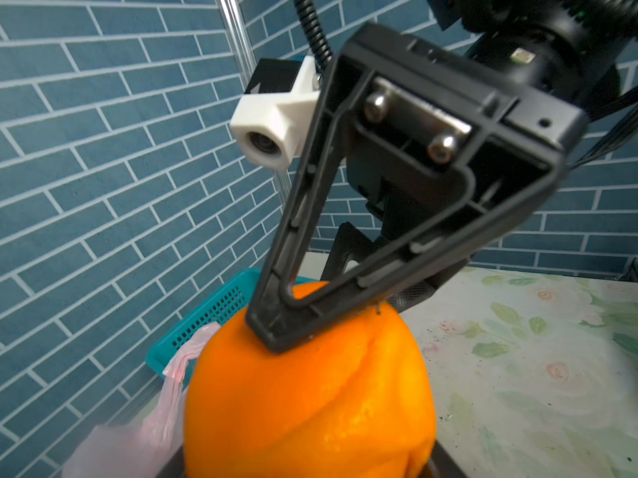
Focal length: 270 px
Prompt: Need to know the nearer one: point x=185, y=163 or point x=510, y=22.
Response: point x=510, y=22

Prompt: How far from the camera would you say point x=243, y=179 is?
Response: about 27.8 in

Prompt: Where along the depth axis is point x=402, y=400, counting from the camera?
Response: about 2.5 in

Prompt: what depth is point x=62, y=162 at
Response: about 16.1 in

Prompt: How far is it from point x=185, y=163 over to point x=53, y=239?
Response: about 10.4 in

